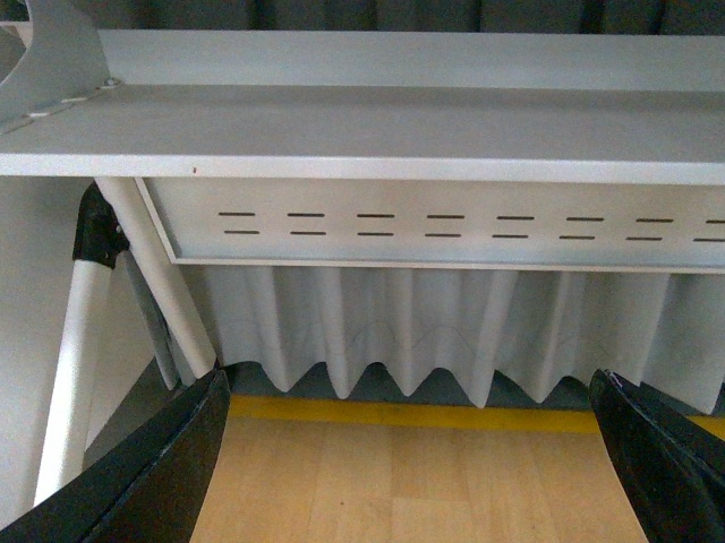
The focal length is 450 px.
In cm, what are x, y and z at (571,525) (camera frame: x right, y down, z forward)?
(30.6, 36.3, 65.5)

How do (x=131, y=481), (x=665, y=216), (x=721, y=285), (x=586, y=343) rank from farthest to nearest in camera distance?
(x=586, y=343)
(x=721, y=285)
(x=665, y=216)
(x=131, y=481)

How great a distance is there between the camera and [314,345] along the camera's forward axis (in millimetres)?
804

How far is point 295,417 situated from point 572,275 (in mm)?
531

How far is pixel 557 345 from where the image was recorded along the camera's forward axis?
2.486 feet

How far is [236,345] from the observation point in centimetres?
78.5

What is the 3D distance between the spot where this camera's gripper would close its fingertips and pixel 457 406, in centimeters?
80.7

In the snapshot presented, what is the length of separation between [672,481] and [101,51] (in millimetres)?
636

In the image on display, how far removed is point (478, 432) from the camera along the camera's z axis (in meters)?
0.806

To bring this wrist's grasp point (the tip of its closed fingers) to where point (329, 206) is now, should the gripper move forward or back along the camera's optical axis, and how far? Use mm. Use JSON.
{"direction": "forward", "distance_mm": 446}

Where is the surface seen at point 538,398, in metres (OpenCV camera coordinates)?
(0.306, 0.210, 0.782)

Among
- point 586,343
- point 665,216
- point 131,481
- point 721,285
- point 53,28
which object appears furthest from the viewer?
point 586,343

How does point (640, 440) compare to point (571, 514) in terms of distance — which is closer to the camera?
point (640, 440)

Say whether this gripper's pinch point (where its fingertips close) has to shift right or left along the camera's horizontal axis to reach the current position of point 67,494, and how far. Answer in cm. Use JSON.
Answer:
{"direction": "left", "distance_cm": 5.2}

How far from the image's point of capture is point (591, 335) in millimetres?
744

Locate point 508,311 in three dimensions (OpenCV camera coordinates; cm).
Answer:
(22.3, 5.1, 69.1)

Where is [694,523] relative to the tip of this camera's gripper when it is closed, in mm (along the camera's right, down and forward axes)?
(44, 18, -30)

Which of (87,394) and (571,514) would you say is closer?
(87,394)

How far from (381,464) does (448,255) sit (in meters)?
0.380

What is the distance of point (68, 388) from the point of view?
1.531 feet

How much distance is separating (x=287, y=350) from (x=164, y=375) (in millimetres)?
201

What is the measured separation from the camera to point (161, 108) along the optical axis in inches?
19.49

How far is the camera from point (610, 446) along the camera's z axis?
92 mm

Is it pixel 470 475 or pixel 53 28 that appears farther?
pixel 470 475

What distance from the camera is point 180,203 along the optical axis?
1.742 feet

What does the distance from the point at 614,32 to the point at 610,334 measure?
1.413ft

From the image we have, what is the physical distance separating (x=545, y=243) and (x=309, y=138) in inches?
12.97
